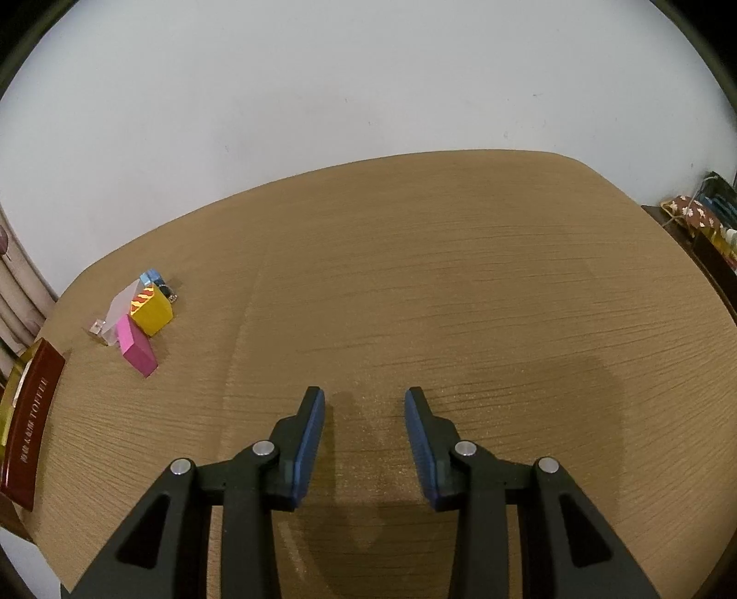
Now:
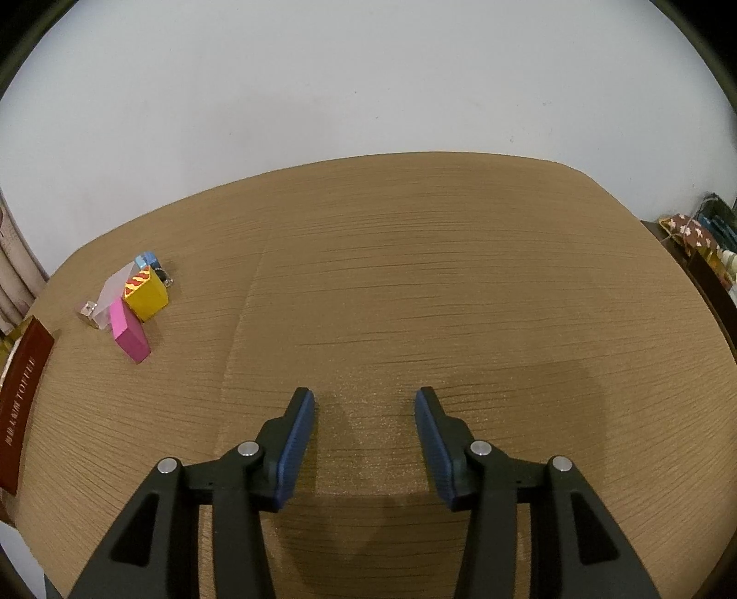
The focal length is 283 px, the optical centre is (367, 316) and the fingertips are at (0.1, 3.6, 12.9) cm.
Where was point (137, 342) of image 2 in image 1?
[144, 357]
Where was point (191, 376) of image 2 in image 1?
[196, 386]
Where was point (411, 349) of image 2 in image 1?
[409, 351]
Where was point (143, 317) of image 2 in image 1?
[149, 332]
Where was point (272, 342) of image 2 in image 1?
[270, 351]
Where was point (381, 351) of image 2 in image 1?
[379, 354]
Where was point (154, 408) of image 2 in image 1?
[162, 418]
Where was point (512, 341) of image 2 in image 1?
[508, 338]
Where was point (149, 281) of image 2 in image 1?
[154, 298]
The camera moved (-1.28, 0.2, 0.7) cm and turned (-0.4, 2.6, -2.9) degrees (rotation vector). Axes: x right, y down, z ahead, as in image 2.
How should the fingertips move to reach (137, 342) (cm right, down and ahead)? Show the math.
Match in image 1: (144, 357)
Lens distortion: too large to triangulate
Depth by eye: about 16.5 cm
Right of the camera: about -17.9 cm
Down from the camera: about 2.1 cm
From the fingertips = (right, down, depth) - fingertips = (-17.9, 2.1, 16.5) - (0.1, 3.6, 12.9) = (-18.0, -1.5, 3.6) cm
If I closed now, would that point be between the fingertips? no
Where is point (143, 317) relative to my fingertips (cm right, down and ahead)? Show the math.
Match in image 1: (149, 332)
Lens distortion: too large to triangulate
Depth by eye: about 19.6 cm
Right of the camera: about -20.3 cm
Down from the camera: about 0.1 cm
From the fingertips = (right, down, depth) - fingertips = (-20.3, 0.1, 19.6) - (0.1, 3.6, 12.9) = (-20.4, -3.5, 6.7) cm
If I closed now, would that point be between the fingertips? no
